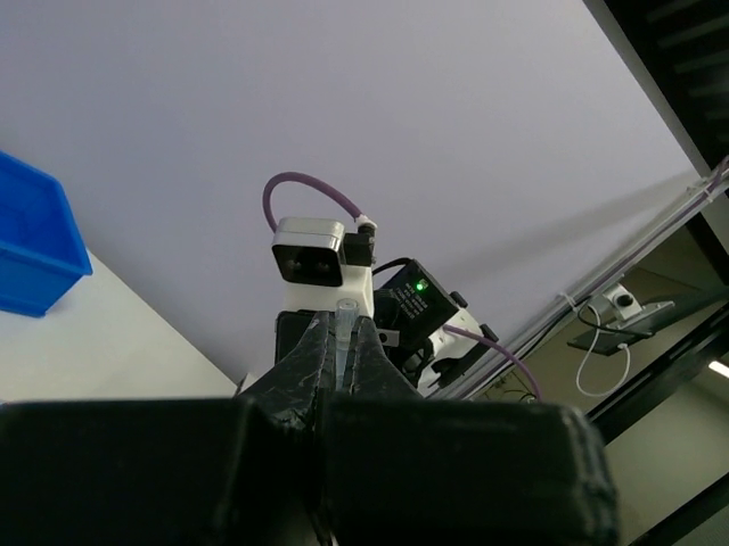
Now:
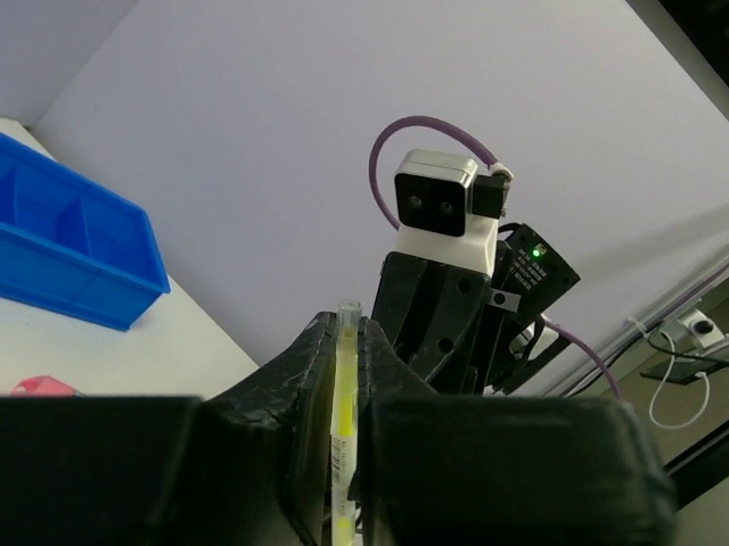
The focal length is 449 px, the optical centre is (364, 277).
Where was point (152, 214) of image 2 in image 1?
[69, 188]
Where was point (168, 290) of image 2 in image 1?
[89, 272]
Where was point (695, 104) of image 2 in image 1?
[626, 88]
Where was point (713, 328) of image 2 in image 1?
[633, 301]
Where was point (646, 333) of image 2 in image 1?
[575, 307]
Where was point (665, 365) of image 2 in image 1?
[591, 336]
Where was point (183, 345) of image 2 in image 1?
[110, 329]
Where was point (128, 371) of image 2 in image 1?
[45, 362]
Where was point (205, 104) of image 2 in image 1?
[126, 60]
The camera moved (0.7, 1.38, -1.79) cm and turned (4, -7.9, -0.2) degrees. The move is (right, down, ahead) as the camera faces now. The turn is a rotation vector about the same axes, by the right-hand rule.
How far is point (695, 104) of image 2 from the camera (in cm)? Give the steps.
Match in image 1: (626, 88)
Lens distortion: small
Corrected for the turn = (626, 88) rotated by (-4, 7.9, 0.2) degrees = (708, 109)
Parallax in x = 708 - 695 = 13 px
Pixels from centre = 708 - 364 = 344 px
Depth = (focal length · move right - pixels from centre · move ahead) / parallax = (449 · 0.7 - 344 · (-1.79)) / 13 = (314.3 - (-615.76)) / 13 = 930.06 / 13 = 71.5 cm
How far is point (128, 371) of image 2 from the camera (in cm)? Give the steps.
Match in image 1: (45, 362)
Lens distortion: small
Corrected for the turn = (45, 362) rotated by (-4, 7.9, 0.2) degrees = (126, 386)
Parallax in y = 386 - 371 = 15 px
Pixels from centre = 386 - 277 = 109 px
Depth = (focal length · move down - pixels from centre · move ahead) / parallax = (449 · 1.38 - 109 · (-1.79)) / 15 = (619.62 - (-195.11)) / 15 = 814.73 / 15 = 54.3 cm
